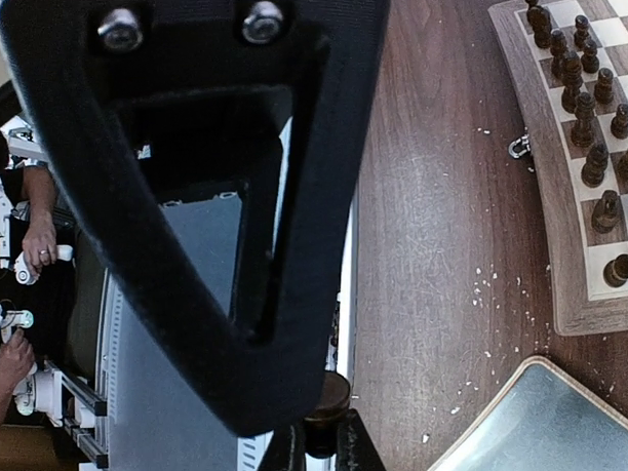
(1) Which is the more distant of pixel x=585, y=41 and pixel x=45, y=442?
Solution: pixel x=45, y=442
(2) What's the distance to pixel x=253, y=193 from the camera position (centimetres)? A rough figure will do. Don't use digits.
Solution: eleven centimetres
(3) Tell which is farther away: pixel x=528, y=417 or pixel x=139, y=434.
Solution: pixel x=139, y=434
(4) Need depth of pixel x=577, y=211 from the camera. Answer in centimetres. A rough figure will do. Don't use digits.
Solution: eighteen centimetres
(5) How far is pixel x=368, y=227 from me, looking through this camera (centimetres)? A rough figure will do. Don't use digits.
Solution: thirty centimetres
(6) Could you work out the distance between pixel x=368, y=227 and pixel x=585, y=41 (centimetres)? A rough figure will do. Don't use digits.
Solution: twenty-five centimetres
